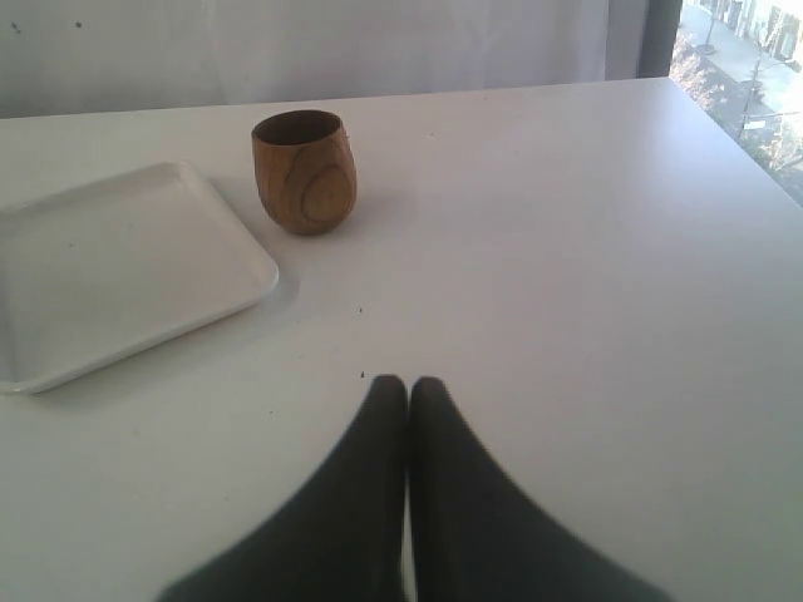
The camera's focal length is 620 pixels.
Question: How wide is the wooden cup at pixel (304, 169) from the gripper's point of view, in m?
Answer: 0.078 m

